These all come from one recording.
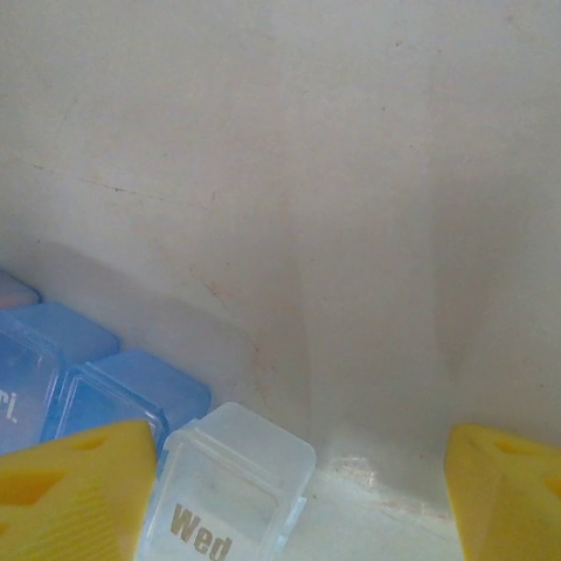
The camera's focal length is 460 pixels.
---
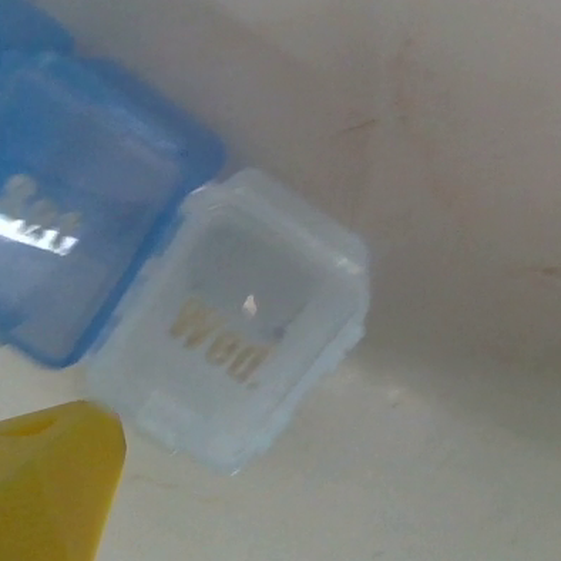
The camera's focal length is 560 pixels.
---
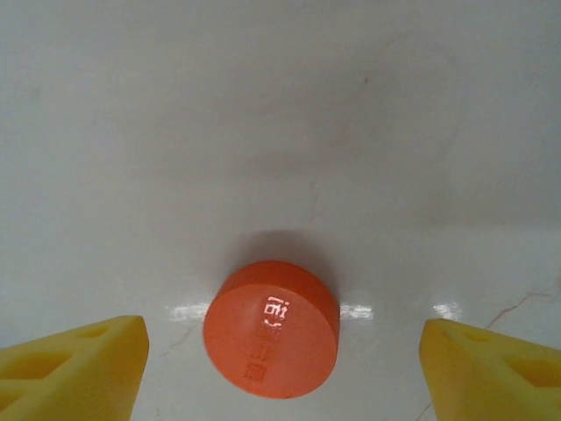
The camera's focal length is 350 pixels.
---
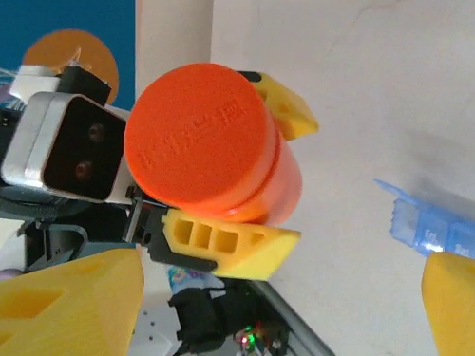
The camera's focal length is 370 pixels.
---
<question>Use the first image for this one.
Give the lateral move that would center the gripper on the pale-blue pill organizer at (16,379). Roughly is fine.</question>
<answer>Left by 7 centimeters.</answer>
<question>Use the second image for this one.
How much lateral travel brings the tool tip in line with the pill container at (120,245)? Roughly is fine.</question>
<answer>Left by 4 centimeters.</answer>
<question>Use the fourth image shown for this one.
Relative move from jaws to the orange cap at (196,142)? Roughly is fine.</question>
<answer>Left by 3 centimeters, up by 2 centimeters, forward by 4 centimeters.</answer>
